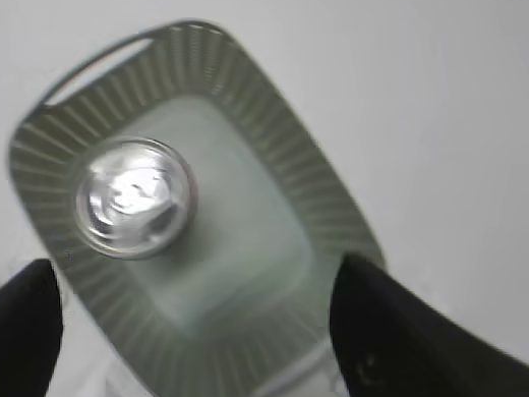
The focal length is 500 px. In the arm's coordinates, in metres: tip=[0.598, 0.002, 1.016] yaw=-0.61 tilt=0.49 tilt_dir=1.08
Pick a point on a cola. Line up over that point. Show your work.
Cola: pixel (132, 195)
Going straight down, the gripper lands at: (215, 251)
Offset right in the picture ≈ -0.035 m
Offset up in the picture ≈ 0.031 m
Picture right, in the arm's axes = (cos(yaw), sin(yaw)) = (cos(-0.61), sin(-0.61)) = (0.820, -0.573)
Picture up, in the arm's axes = (-sin(yaw), cos(yaw)) = (0.573, 0.820)
Move = offset right × picture right + offset up × picture up = -0.035 × (0.820, -0.573) + 0.031 × (0.573, 0.820) = (-0.011, 0.045) m
Target = tip + move = (0.598, 0.002) + (-0.011, 0.045) = (0.587, 0.047) m
Distance to move = √((-0.011)² + 0.045²) = 0.046 m
Lined up before moving (within 0.02 m)? 0.046 ≥ 0.02, so no
